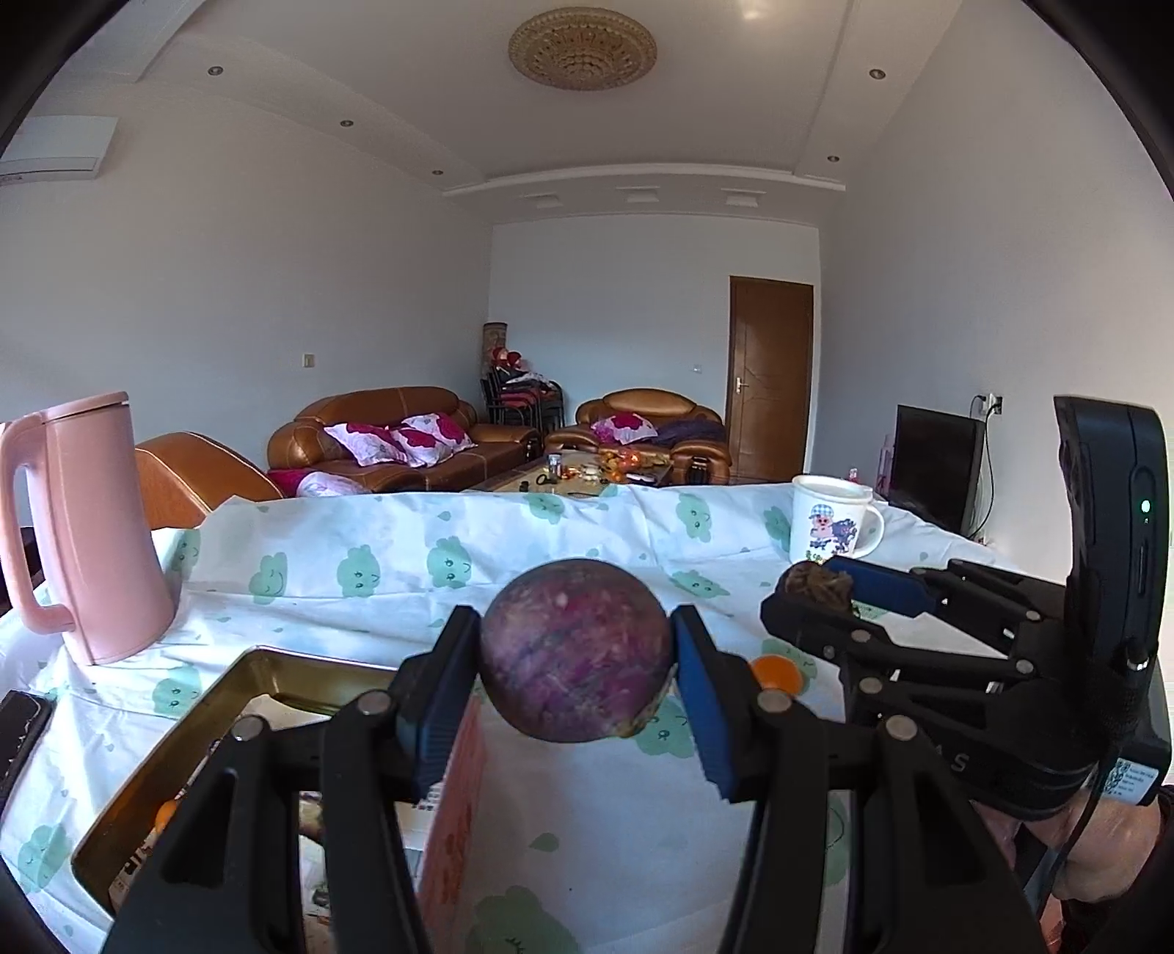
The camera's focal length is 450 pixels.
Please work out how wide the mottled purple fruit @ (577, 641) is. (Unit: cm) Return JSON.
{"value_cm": 5}
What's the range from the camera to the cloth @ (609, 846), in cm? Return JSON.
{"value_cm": 16}
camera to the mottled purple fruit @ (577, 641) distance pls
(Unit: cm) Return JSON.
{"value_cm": 9}
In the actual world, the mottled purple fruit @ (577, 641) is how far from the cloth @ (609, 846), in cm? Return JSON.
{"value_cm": 14}
